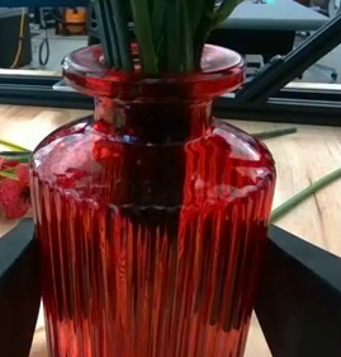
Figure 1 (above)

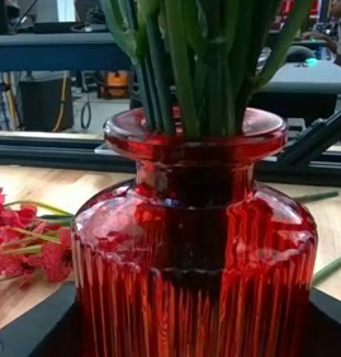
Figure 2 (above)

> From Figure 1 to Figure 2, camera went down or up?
up
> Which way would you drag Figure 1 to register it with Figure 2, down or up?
down
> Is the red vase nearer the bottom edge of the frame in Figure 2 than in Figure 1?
yes
